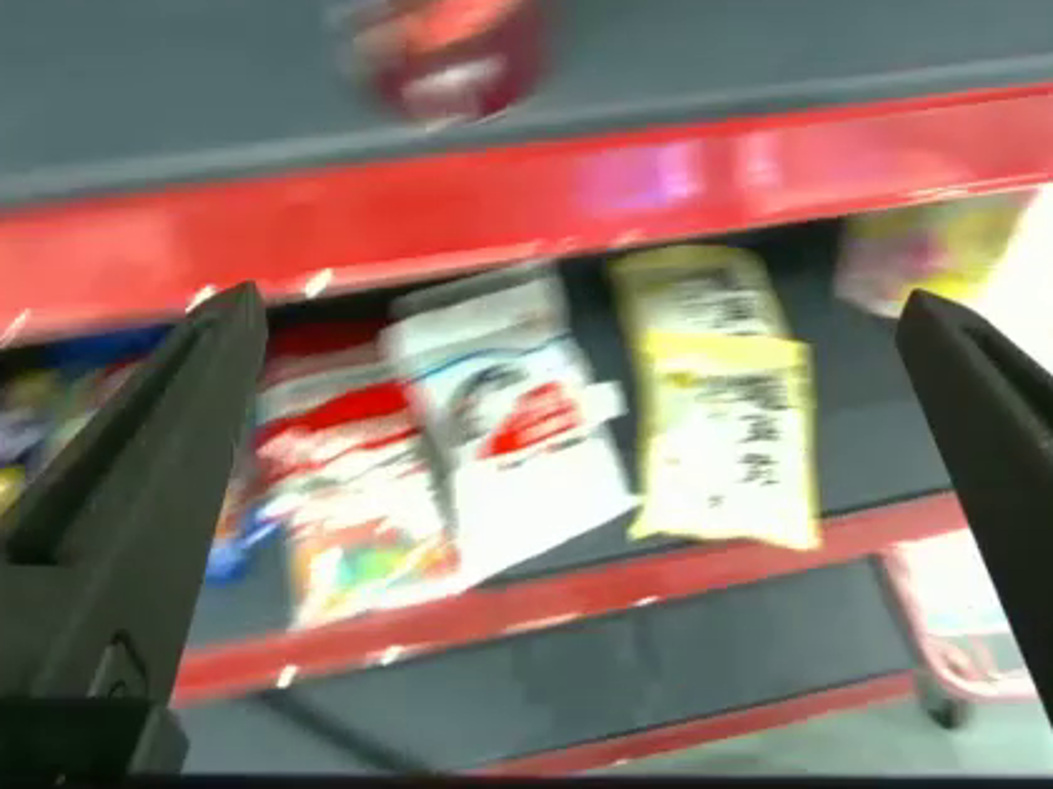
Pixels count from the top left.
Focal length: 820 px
I'm about to grab the yellow packet seen at <723, 384>. How wide is it?
A. 4.3 cm
B. 2.4 cm
C. 13.4 cm
D. 7.6 cm
Answer:
C. 13.4 cm
Estimate, in the real 3D scene, the distance from the yellow packet seen at <723, 384> to the white snack bag seen at <485, 354>.
A. 41.3 cm
B. 85.8 cm
C. 178.3 cm
D. 19.9 cm
Answer:
D. 19.9 cm
What's the camera's distance to the white snack bag seen at <485, 354>?
A. 66.2 cm
B. 23.7 cm
C. 39.6 cm
D. 110.5 cm
Answer:
A. 66.2 cm
